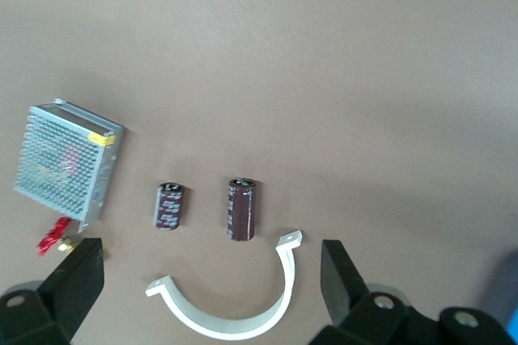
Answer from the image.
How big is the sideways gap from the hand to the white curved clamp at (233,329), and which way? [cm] right: 0.8 centimetres
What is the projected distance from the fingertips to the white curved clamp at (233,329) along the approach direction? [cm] 24.6 centimetres
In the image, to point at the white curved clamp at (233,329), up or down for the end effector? down
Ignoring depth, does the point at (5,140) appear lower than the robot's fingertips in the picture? no
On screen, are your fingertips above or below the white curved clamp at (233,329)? above
